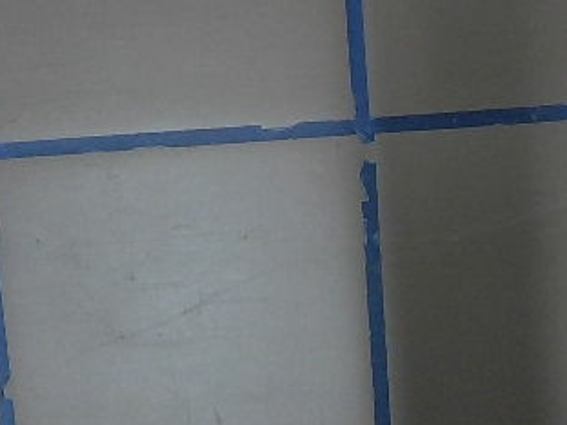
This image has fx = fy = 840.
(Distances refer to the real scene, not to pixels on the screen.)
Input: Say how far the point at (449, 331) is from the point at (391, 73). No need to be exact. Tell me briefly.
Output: roughly 17 cm
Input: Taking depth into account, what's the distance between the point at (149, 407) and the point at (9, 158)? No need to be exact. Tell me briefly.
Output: Roughly 18 cm.
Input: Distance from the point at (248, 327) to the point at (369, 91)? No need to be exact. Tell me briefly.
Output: ~17 cm
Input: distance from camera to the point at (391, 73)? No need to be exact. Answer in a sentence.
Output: It's roughly 51 cm from the lens.
